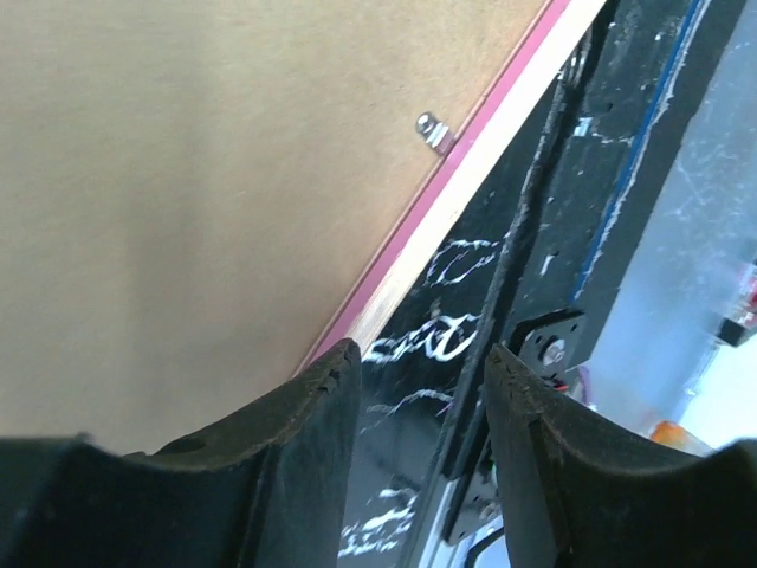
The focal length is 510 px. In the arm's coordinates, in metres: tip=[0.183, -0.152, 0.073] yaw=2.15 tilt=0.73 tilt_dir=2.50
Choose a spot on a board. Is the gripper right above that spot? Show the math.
Board: pixel (202, 200)
Going straight down, the gripper lands at: (331, 274)
Offset right in the image ≈ -0.035 m
Offset up in the image ≈ 0.041 m
Image right, in the arm's axes = (cos(yaw), sin(yaw)) = (cos(2.15), sin(2.15)) = (-0.547, 0.837)
Image up, in the arm's axes = (-sin(yaw), cos(yaw)) = (-0.837, -0.547)
Move = offset right · image right + offset up · image up = -0.035 · (-0.547, 0.837) + 0.041 · (-0.837, -0.547) = (-0.015, -0.052) m
Goal = tip + move = (0.183, -0.152) + (-0.015, -0.052) = (0.168, -0.204) m
Distance to move = √((-0.015)² + (-0.052)²) = 0.054 m
Lined up (within 0.02 m)? 0.054 ≥ 0.02, so no
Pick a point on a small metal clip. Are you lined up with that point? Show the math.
Small metal clip: pixel (432, 129)
Going straight down, the gripper lands at: (331, 274)
Offset right in the image ≈ 0.045 m
Offset up in the image ≈ 0.042 m
Image right, in the arm's axes = (cos(yaw), sin(yaw)) = (cos(2.15), sin(2.15)) = (-0.547, 0.837)
Image up, in the arm's axes = (-sin(yaw), cos(yaw)) = (-0.837, -0.547)
Move = offset right · image right + offset up · image up = 0.045 · (-0.547, 0.837) + 0.042 · (-0.837, -0.547) = (-0.060, 0.015) m
Goal = tip + move = (0.183, -0.152) + (-0.060, 0.015) = (0.123, -0.137) m
Distance to move = √((-0.060)² + 0.015²) = 0.062 m
Lined up (within 0.02 m)? 0.062 ≥ 0.02, so no
